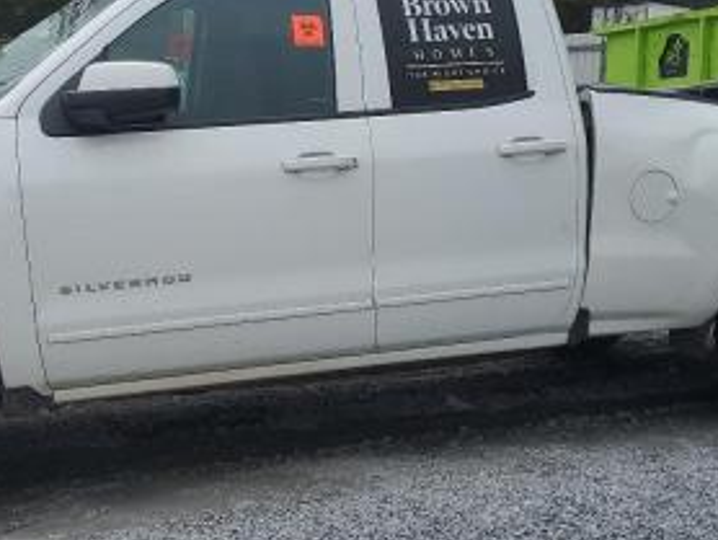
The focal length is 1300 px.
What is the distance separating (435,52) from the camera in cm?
480

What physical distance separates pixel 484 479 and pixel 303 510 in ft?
2.37

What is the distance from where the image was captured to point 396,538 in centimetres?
407

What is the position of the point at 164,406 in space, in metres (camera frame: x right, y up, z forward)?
(-0.91, -0.64, 5.99)

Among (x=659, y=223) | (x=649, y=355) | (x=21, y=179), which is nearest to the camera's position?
(x=21, y=179)

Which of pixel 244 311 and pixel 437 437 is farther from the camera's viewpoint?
pixel 437 437

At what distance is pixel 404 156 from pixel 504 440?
1.37 meters

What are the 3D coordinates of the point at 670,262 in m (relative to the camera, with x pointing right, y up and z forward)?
(1.21, 0.03, 5.16)

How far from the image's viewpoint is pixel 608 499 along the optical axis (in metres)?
4.43

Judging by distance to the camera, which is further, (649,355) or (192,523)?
(649,355)

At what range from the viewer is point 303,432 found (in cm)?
549

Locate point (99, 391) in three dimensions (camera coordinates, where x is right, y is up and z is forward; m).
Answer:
(-0.89, -0.41, 4.38)

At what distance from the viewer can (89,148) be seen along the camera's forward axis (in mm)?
4241

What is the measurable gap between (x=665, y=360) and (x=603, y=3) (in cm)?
5759

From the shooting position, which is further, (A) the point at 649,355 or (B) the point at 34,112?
(A) the point at 649,355

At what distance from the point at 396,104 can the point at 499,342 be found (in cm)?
99

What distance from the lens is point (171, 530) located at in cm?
425

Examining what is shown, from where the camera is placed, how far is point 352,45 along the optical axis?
467cm

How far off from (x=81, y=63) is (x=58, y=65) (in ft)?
0.26

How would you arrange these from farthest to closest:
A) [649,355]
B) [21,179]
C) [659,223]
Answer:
[649,355]
[659,223]
[21,179]

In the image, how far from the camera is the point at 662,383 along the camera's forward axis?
631cm

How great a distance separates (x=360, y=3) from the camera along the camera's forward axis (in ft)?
15.5

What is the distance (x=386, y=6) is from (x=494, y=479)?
1.76 meters
